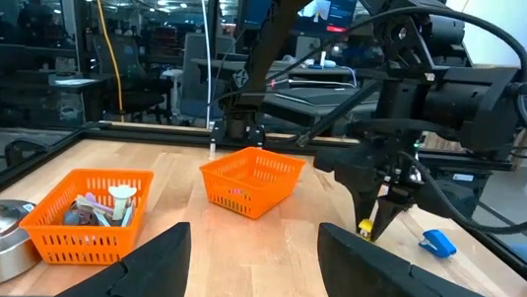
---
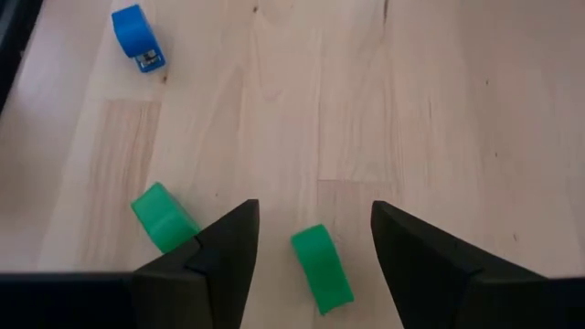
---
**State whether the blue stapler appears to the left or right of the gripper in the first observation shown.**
Right.

